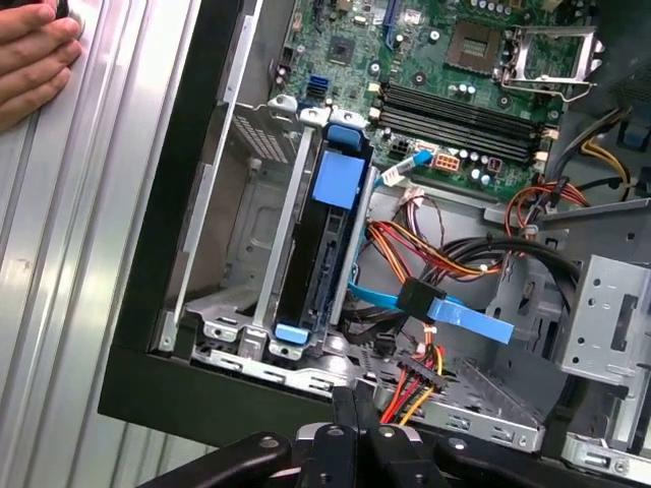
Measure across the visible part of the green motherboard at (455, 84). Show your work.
Actual size ≈ 24.1 cm
Edge pixels: (285, 48), (561, 108)
Size in pixels = √((561 - 285)² + (108 - 48)²) = 282 px
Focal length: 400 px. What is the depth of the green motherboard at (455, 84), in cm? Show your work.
Depth = focal length × actual size / size in pixels = 400 × 24.1 / 282 = 34.2 cm
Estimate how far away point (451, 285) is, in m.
0.359
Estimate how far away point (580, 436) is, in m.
0.198
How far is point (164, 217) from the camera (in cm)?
19.2
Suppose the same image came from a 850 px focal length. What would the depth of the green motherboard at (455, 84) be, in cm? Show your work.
Depth = focal length × actual size / size in pixels = 850 × 24.1 / 282 = 72.6 cm
